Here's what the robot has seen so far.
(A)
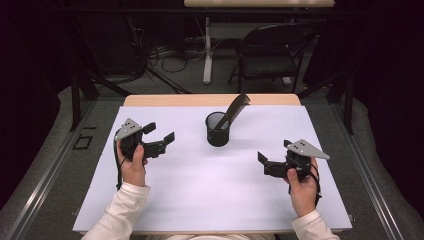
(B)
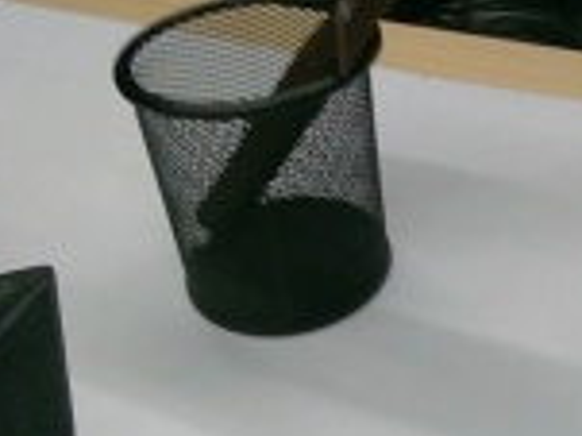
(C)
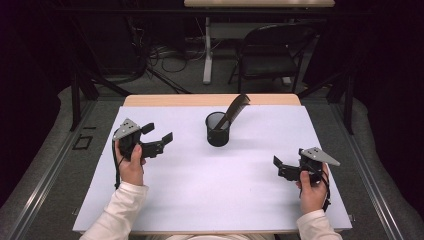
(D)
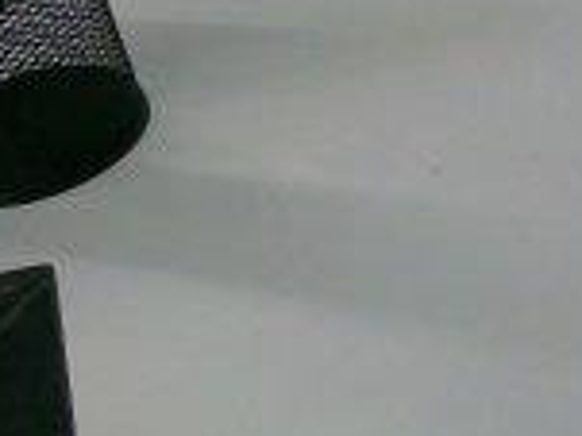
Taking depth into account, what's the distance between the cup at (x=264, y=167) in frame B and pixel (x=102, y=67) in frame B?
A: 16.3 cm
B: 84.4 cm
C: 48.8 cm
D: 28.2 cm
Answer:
D
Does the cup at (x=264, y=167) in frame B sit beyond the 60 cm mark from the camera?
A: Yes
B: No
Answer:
B
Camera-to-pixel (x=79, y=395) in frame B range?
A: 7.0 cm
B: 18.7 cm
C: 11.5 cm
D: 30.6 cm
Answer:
D
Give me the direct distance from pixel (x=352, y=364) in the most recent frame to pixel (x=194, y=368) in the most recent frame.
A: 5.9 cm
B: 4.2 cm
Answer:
B
